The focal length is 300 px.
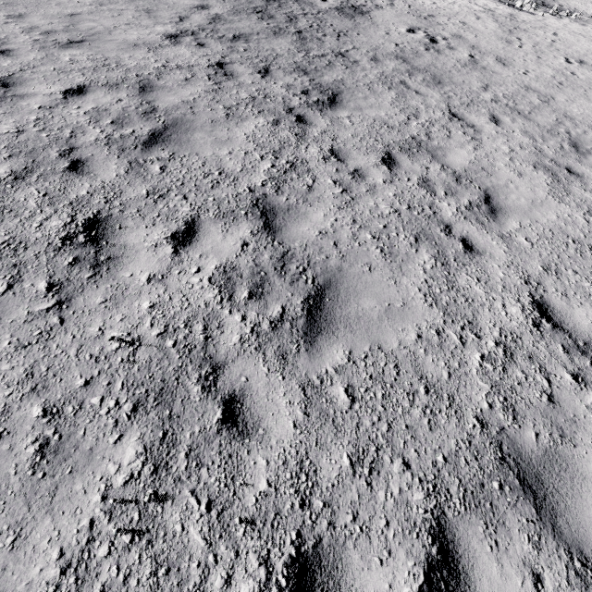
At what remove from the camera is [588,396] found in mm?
3266

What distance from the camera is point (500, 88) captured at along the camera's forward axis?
886 centimetres

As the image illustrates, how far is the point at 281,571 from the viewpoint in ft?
6.94

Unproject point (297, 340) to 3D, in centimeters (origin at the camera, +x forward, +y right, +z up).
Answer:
(316, 1, -48)

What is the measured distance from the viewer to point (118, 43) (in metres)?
6.83

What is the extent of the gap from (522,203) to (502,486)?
490 cm

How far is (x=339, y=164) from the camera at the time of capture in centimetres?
530

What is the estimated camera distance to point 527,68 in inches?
402

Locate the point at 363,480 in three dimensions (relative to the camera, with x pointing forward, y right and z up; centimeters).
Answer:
(251, 57, -156)

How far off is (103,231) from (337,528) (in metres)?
3.93

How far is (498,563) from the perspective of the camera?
2320 mm

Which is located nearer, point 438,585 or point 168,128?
point 438,585

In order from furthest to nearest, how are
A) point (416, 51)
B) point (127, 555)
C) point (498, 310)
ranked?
point (416, 51), point (498, 310), point (127, 555)

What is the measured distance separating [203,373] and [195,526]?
45.9 inches

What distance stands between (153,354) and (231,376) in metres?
0.79

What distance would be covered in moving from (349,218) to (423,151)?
9.94 feet

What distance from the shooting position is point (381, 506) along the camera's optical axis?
2420 millimetres

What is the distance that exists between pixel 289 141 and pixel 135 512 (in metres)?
5.63

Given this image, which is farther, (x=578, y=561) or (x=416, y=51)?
(x=416, y=51)

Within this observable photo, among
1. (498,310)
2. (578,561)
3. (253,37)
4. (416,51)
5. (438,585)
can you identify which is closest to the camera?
(438,585)

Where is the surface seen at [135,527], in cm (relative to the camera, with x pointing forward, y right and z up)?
(213, -116, -167)

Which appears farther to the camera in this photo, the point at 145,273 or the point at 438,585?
the point at 145,273

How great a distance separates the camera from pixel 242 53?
7.71 meters
